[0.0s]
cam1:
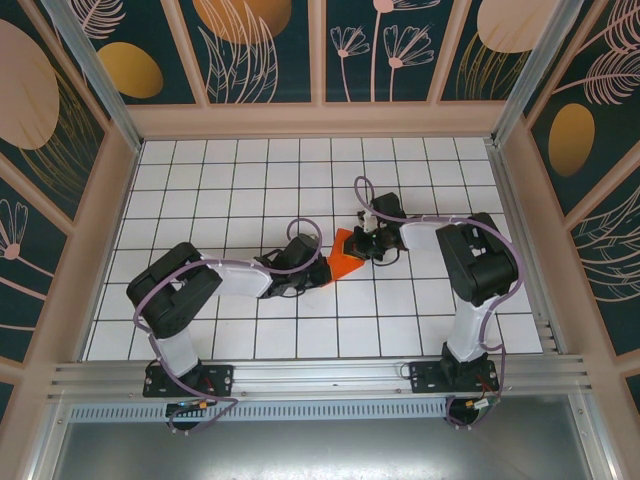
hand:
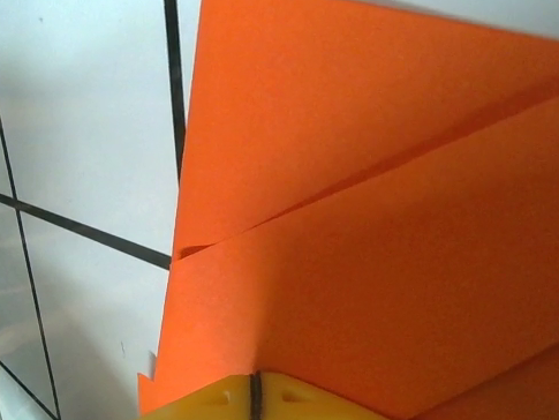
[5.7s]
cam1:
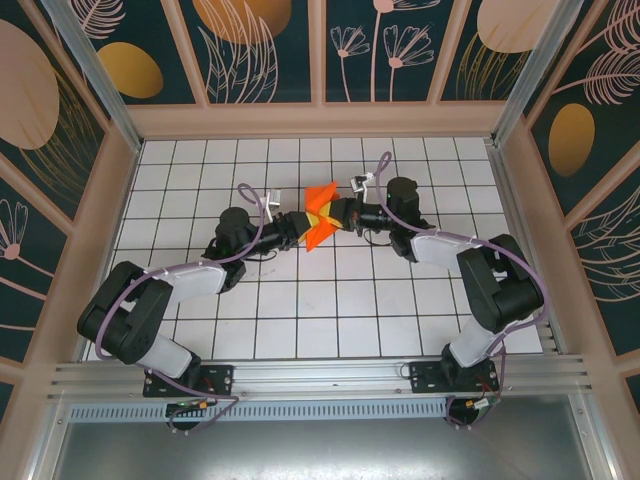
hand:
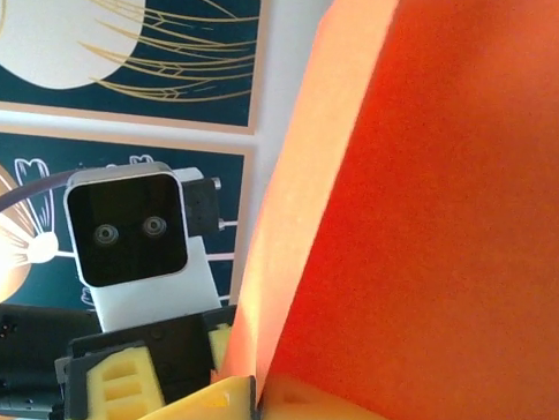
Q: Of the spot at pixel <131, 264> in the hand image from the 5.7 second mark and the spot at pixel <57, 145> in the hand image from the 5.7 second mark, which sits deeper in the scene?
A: the spot at pixel <57, 145> in the hand image from the 5.7 second mark
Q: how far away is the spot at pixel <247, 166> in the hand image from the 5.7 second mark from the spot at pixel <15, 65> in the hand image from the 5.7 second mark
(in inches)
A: approximately 14.0 in
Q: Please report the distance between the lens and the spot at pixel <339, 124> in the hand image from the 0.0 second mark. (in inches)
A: approximately 2.7 in
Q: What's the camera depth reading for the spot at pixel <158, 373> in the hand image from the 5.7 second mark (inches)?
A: approximately 6.7 in
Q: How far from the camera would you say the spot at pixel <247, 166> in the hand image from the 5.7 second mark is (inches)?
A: approximately 27.6 in
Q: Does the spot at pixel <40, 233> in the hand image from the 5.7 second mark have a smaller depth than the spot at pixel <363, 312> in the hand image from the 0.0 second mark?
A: no
